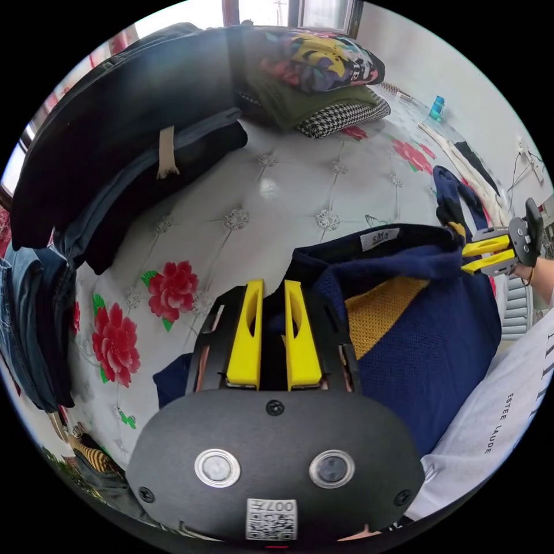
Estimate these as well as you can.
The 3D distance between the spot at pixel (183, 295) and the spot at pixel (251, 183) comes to 20.8 cm.
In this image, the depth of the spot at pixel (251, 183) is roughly 24.3 cm.
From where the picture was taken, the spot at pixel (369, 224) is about 23.2 cm away.
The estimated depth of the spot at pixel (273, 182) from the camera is 24.4 cm.
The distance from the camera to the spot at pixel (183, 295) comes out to 20.7 cm.
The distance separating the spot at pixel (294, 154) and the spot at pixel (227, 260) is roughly 24.2 cm.
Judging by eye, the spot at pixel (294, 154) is 25.9 cm from the camera.
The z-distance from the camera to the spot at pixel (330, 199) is 23.9 cm.
